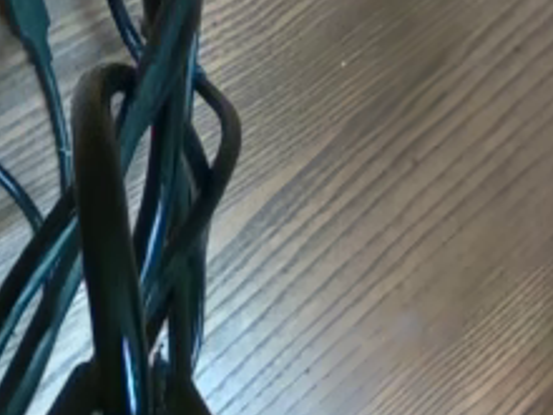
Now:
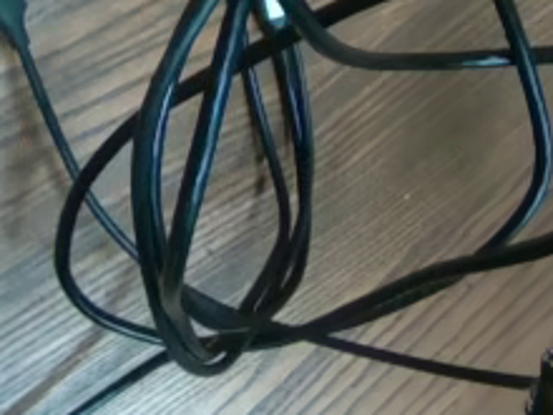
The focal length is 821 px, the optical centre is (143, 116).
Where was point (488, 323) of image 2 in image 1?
[436, 202]
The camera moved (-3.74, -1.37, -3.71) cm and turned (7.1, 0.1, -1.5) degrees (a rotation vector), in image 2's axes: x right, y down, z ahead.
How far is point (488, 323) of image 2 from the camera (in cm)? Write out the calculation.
In image 1: (436, 202)
Lens distortion: small
With the camera's turn undone = (436, 202) rotated by (-7.1, -0.1, 1.5) degrees = (437, 315)
Parallax in x = 437 - 488 = -51 px
Pixels from centre = 437 - 143 = 294 px
Depth = (focal length * move right - pixels from centre * move ahead) / parallax = (821 * (-3.74) - 294 * (-3.71)) / (-51) = (-3070.54 - (-1090.74)) / (-51) = -1979.8 / (-51) = 38.8 cm
